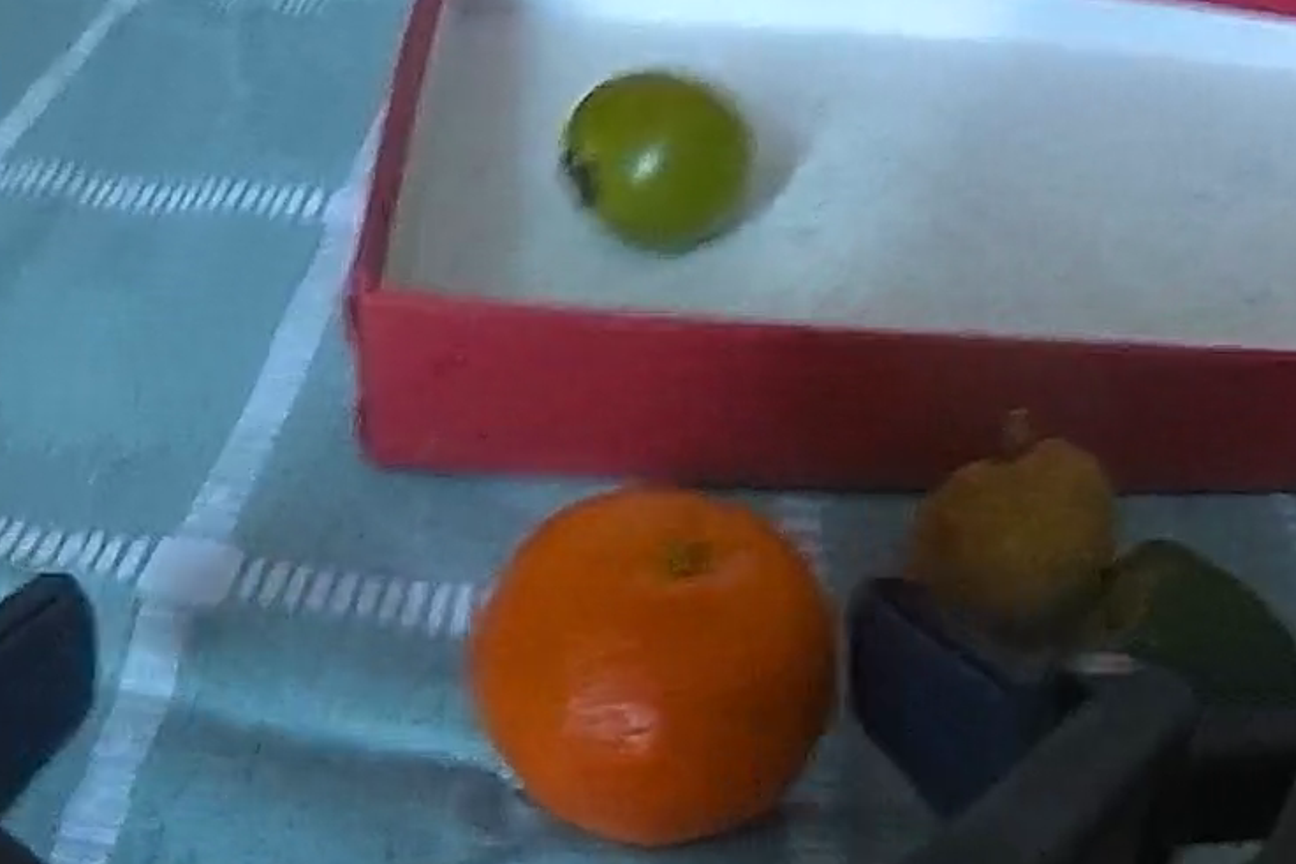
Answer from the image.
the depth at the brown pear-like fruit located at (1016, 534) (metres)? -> It's 0.164 m away.
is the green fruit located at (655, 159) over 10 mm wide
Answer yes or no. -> Yes.
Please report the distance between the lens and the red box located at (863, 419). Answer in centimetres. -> Roughly 18.8 cm from the viewpoint.
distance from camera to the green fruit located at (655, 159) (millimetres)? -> 236 mm, roughly.
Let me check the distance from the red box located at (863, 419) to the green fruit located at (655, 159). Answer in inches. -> Around 2.7 in, point to point.
